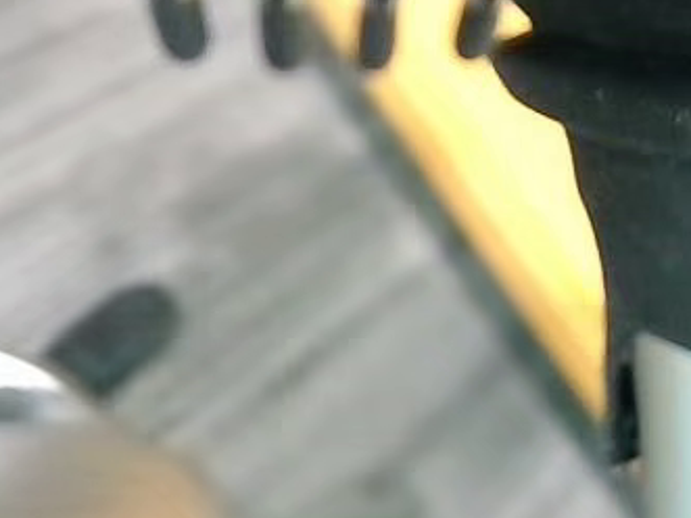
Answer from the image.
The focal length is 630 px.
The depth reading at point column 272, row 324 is 52.5cm.
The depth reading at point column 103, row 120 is 50.5cm.
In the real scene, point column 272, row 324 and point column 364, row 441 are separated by 11.9cm, point to point.
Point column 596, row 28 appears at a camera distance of 7.3cm.
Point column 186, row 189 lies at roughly 51.9cm from the camera.
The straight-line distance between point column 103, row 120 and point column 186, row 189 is 9.0cm.
